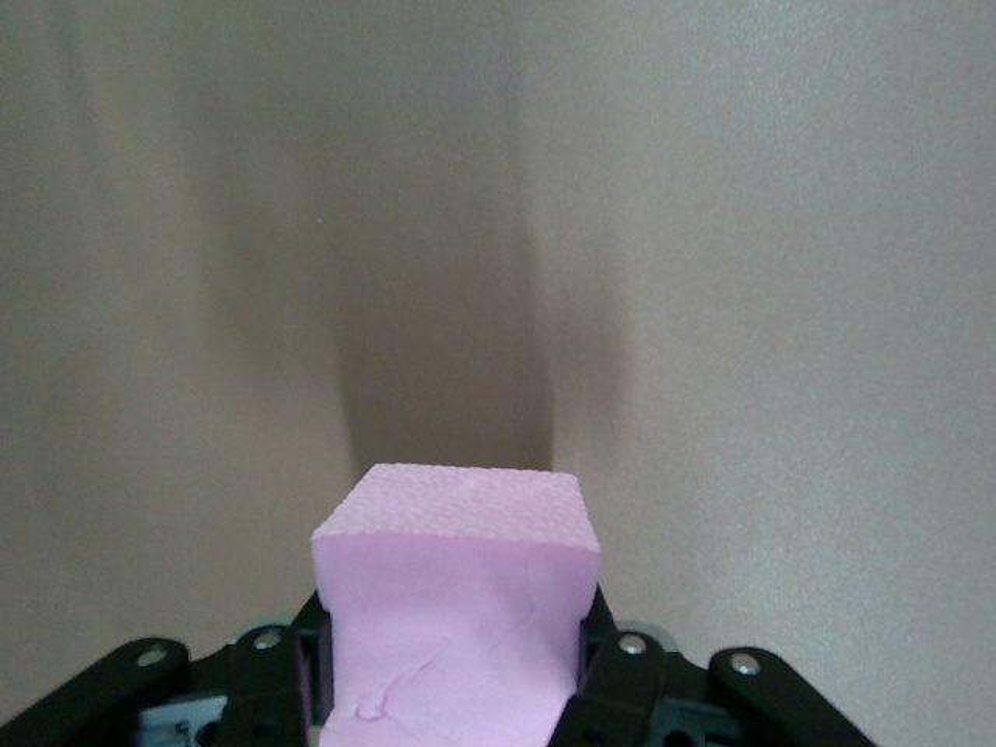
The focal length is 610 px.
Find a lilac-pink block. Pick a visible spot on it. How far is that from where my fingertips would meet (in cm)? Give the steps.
Where the fingertips would meet: at (465, 608), depth: about 16.4 cm
Lilac-pink block: at (458, 571), depth: about 12.2 cm
Ahead = object depth - fingertip depth = 12.2 - 16.4 = -4.2 cm
Right of the fingertips: about 0.1 cm
Down from the fingertips: about -2.3 cm
Total distance = sqrt(ahead^2 + right^2 + down^2) = sqrt((-4.2)^2 + 0.1^2 + (-2.3)^2) = 4.8 cm
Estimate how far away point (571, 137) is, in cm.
18.9
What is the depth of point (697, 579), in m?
0.202
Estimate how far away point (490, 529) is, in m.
0.127
